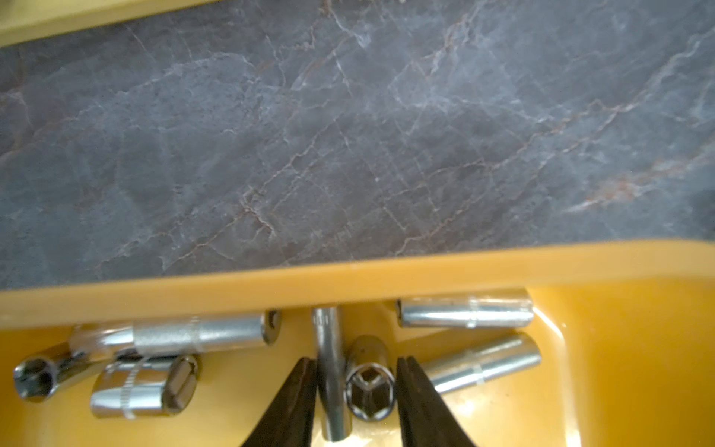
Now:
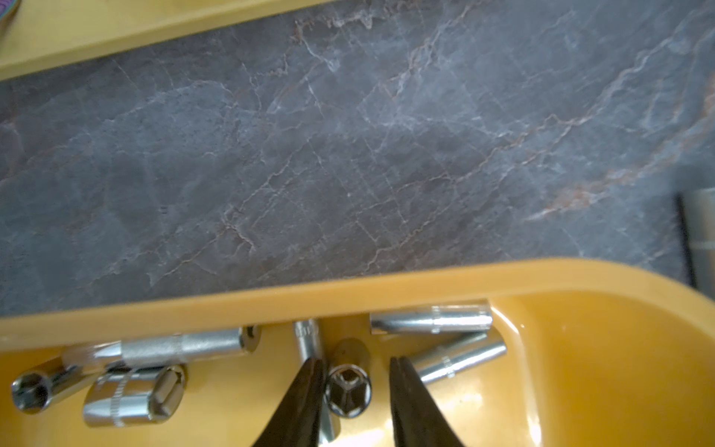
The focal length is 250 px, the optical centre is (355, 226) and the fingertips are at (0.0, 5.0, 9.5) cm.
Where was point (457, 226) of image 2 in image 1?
[492, 216]
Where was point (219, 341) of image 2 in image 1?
[239, 330]
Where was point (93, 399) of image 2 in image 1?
[102, 388]
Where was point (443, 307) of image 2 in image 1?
[481, 301]
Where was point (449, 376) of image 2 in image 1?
[478, 383]
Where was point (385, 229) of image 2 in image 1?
[414, 217]
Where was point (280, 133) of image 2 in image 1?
[305, 111]
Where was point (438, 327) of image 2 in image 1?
[474, 321]
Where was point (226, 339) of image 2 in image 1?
[247, 329]
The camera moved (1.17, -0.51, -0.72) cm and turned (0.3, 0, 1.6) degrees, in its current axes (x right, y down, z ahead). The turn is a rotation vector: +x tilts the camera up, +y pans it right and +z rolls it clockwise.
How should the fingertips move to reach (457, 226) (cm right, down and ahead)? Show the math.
In image 1: (492, 216)
Lens distortion: small
With the camera's turn undone = (492, 216) rotated by (-0.3, 0, -1.6) degrees = (492, 213)
Shift in x = 492 − 457 = 35 px
Pixels from centre = 492 − 355 = 137 px
Depth = (focal length × move right − pixels from centre × move ahead) / shift = (250 × 1.17 − 137 × (-0.72)) / 35 = (292.5 − (-98.64)) / 35 = 391.14 / 35 = 11.2 cm
Right of the camera = (x − centre x) × depth / focal length = (457 − 355) × 11.2 / 250 = 4.6 cm
Down from the camera = (y − centre y) × depth / focal length = (226 − 226) × 11.2 / 250 = 0.0 cm
From the fingertips = (right, down, depth) − fingertips = (4.6, 0.0, 11.2) − (0.0, 5.0, 9.5) = (4.6, -5.0, 1.7) cm
Between the fingers? no
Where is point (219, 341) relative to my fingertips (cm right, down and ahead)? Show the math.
In image 1: (239, 330)
Lens distortion: small
With the camera's turn undone = (239, 330) rotated by (-0.3, 0, -1.6) degrees = (242, 335)
Shift in x = 242 − 219 = 23 px
Pixels from centre = 242 − 355 = -113 px
Depth = (focal length × move right − pixels from centre × move ahead) / shift = (250 × 1.17 − (-113) × (-0.72)) / 23 = (292.5 − 81.36) / 23 = 211.14 / 23 = 9.2 cm
Right of the camera ≈ -5.0 cm
Down from the camera ≈ 4.0 cm
From the fingertips = (right, down, depth) − fingertips = (-5.0, 4.0, 9.2) − (0.0, 5.0, 9.5) = (-5.0, -1.0, -0.3) cm
Between the fingers? maybe
